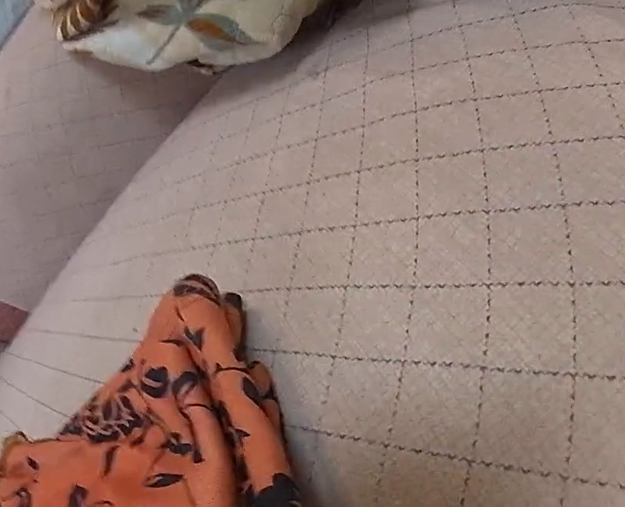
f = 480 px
> the depth at point 255,102? Reply in plain English.
About 36.6 cm from the camera.
> Give me the range from the camera to point 511,491. Reply in plain English.
It's about 13.2 cm away.
> distance camera point 511,463
Reply in plain English.
It's roughly 13.7 cm from the lens.
> Which of point 318,129 and point 76,26 is at the greater distance from the camera? Reply in plain English.
Point 76,26, by depth.
> distance camera point 207,206
Reply in plain English.
About 32.9 cm from the camera.
> Find the depth of point 201,12. Reply in plain English.
Somewhere near 32.7 cm.
> How far are point 255,102 and point 318,129 from each other? Reply in plain English.
Somewhere around 9.6 cm.
